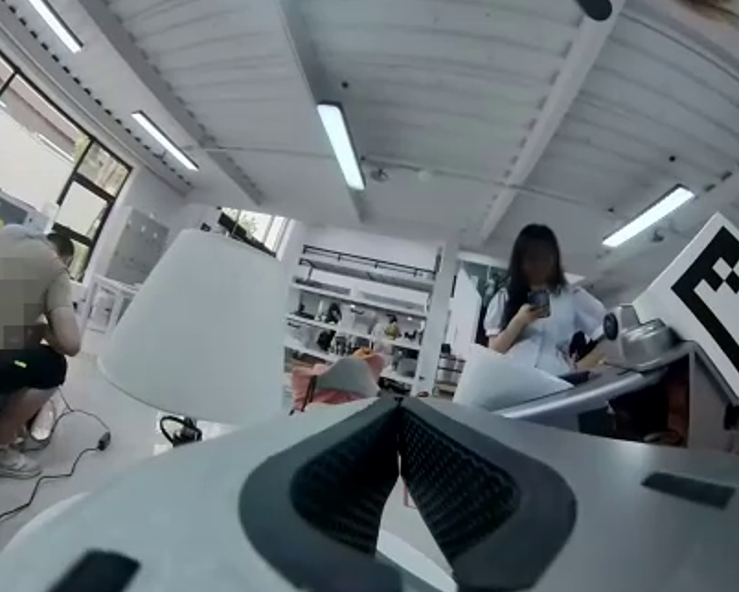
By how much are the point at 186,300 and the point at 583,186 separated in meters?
3.36

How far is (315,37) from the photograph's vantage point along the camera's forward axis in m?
1.57

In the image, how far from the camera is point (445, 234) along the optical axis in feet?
13.64

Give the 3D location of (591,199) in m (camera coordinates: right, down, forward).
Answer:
(2.468, -1.035, 2.427)

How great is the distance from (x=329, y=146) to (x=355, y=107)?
0.75 metres

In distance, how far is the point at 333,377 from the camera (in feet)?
7.01

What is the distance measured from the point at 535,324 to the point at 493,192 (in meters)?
2.40

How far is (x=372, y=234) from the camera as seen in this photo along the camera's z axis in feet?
15.78

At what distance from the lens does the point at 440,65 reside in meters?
1.59

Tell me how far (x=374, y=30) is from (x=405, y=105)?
0.73m

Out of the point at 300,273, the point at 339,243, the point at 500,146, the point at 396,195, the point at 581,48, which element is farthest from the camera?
the point at 339,243

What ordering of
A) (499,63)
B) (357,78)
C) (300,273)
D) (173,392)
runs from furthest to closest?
1. (300,273)
2. (357,78)
3. (499,63)
4. (173,392)

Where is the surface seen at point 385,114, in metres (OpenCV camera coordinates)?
(0.120, -1.672, 2.249)

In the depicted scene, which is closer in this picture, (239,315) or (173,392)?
(173,392)

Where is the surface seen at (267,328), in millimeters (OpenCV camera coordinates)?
(-111, 36, 297)

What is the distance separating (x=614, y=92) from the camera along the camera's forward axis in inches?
48.52

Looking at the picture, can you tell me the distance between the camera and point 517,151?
2217mm

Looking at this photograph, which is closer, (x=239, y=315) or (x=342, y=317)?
(x=239, y=315)

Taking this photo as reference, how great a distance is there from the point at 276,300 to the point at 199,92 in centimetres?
350.7

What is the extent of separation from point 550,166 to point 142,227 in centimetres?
595.3

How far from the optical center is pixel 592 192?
7.567ft

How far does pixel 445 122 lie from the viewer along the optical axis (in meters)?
2.13

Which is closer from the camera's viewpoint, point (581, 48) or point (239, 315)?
point (239, 315)
